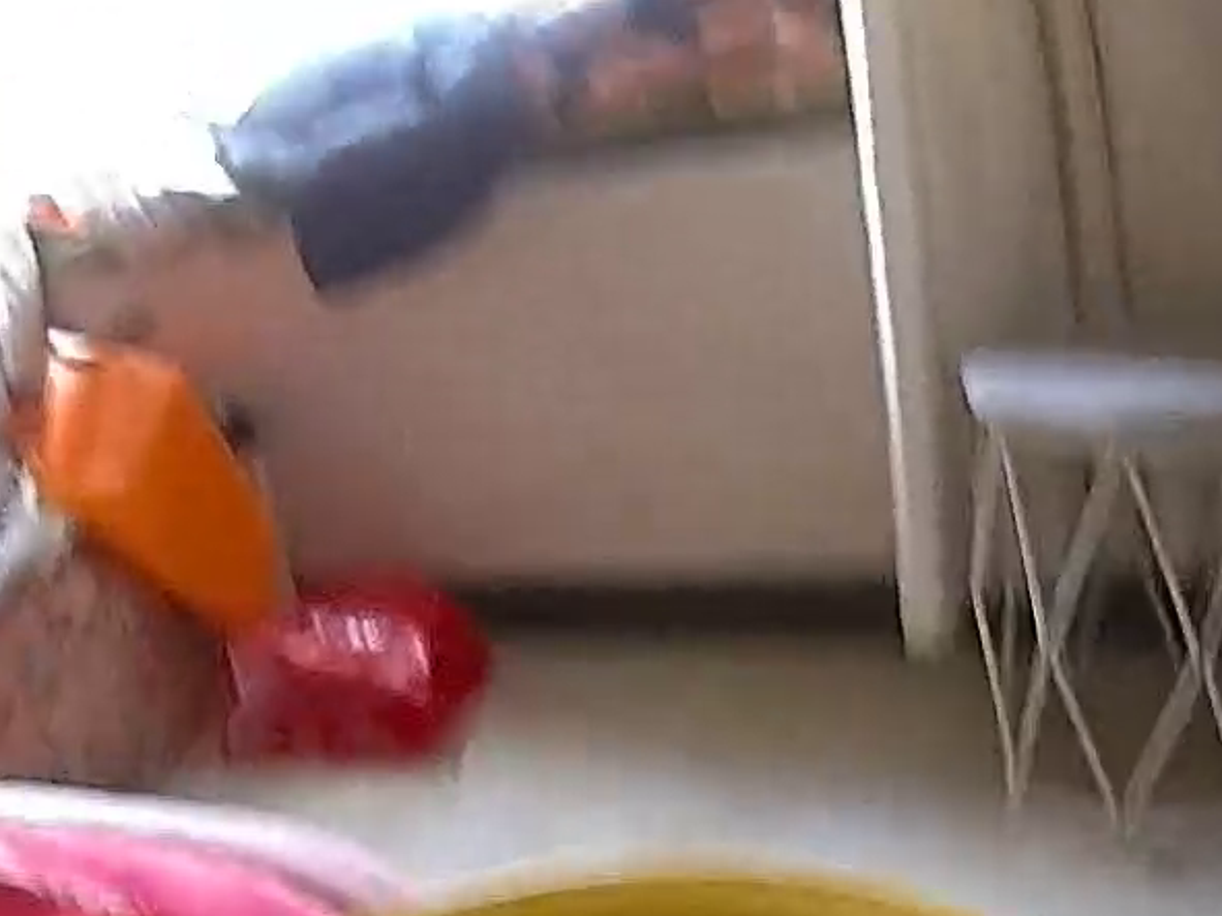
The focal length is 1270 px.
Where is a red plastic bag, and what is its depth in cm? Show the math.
Pixel: (362, 662)
Endpoints: (230, 672), (489, 672)
Size in the image = 489 - 230 = 259 px
Real size: about 35.3 cm
Distance from the camera = focal length * real size / size in the image = 1270 * 35.3 / 259 = 173.1 cm
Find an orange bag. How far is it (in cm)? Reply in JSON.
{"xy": [156, 486], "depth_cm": 162.4}
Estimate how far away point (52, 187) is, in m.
1.96
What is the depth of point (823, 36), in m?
1.31
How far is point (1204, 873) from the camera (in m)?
1.06
